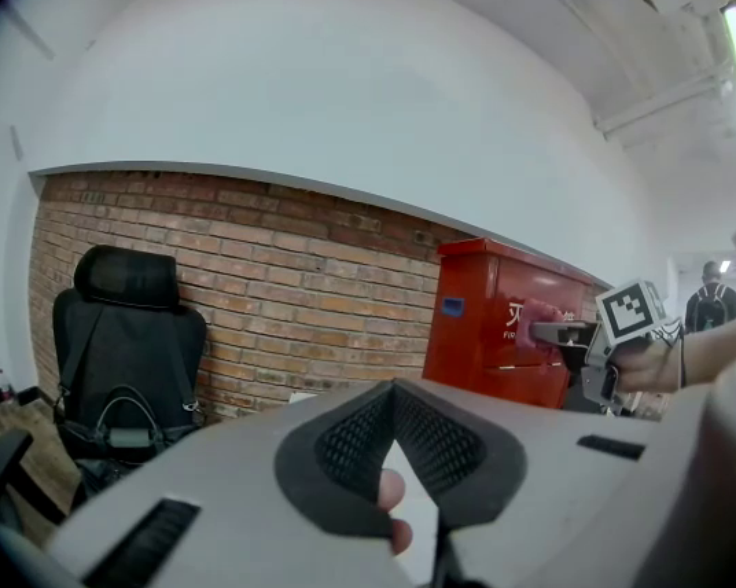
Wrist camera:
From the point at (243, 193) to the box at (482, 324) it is 0.81 m.
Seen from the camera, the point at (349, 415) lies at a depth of 0.08 m.
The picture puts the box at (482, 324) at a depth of 0.32 m.
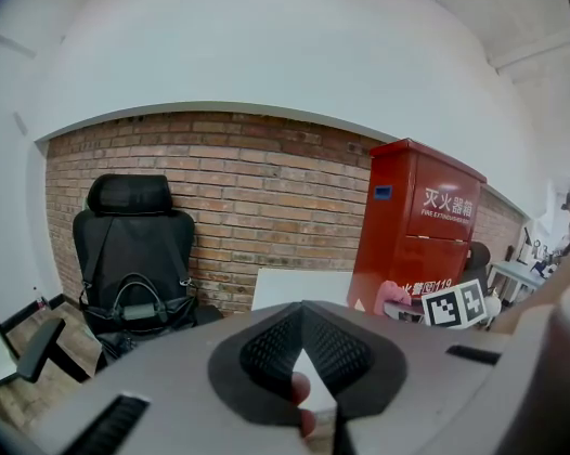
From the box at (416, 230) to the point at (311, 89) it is 0.60 m.
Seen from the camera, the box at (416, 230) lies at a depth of 0.32 m.
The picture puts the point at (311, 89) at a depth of 0.49 m.
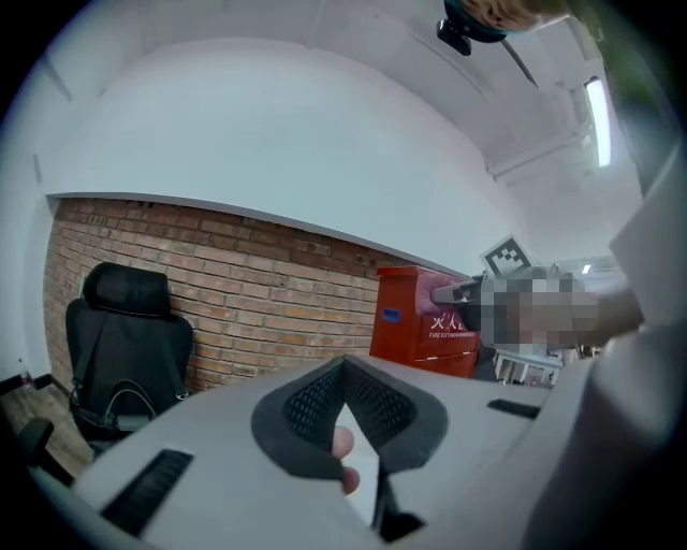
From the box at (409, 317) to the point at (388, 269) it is 0.16 m.
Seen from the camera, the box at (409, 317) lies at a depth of 0.37 m.
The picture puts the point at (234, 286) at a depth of 0.60 m.
